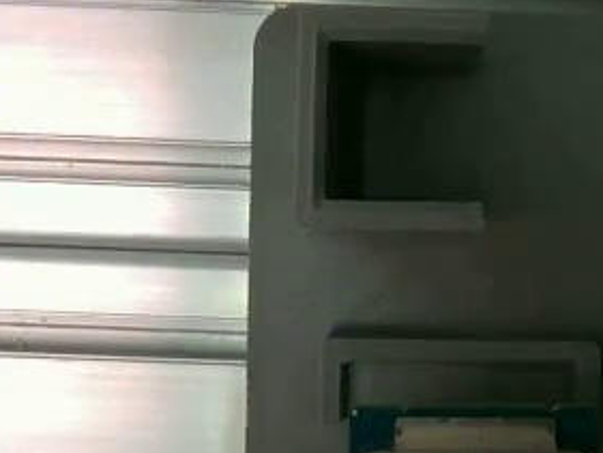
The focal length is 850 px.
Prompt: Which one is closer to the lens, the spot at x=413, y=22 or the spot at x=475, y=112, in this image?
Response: spot at x=413, y=22

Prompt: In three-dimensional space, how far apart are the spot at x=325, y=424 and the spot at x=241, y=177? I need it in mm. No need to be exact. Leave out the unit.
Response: 58

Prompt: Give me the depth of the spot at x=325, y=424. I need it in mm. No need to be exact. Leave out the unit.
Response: 187

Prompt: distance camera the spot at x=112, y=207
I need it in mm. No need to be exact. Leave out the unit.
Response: 200

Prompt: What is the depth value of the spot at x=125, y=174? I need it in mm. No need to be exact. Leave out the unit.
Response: 200

